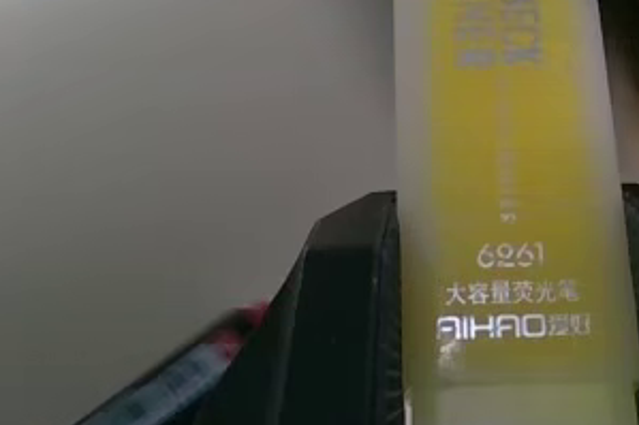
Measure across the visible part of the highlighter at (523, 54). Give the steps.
Actual span ≈ 2.4 cm
Opposite edges: (395, 62), (602, 50)
Span in the image = √((602 - 395)² + (62 - 50)²) = 207 px
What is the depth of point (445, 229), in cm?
8.8
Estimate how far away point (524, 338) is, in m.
0.083
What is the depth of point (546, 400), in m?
0.082
